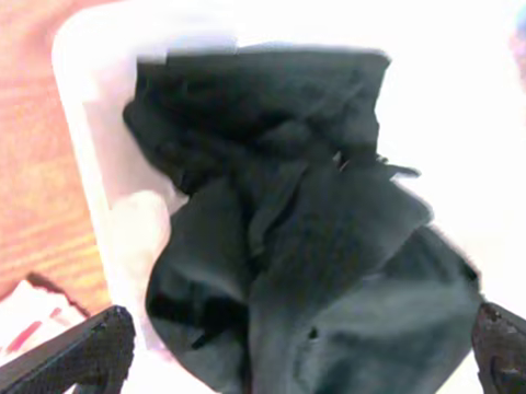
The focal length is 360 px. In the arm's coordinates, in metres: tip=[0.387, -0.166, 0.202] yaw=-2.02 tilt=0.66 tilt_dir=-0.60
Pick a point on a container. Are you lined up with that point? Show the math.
Container: at (86, 164)
Where the gripper would land if lowered vertically: (264, 285)
Offset right in the picture ≈ -0.156 m
Offset up in the picture ≈ 0.100 m
Picture right, in the arm's axes = (cos(yaw), sin(yaw)) = (cos(-2.02), sin(-2.02)) = (-0.434, -0.901)
Picture up, in the arm's axes = (-sin(yaw), cos(yaw)) = (0.901, -0.434)
Move = offset right × picture right + offset up × picture up = -0.156 × (-0.434, -0.901) + 0.100 × (0.901, -0.434) = (0.158, 0.097) m
Goal = tip + move = (0.387, -0.166) + (0.158, 0.097) = (0.545, -0.069) m
Distance to move = √(0.158² + 0.097²) = 0.185 m
Lined up (within 0.02 m)? 0.185 ≥ 0.02, so no
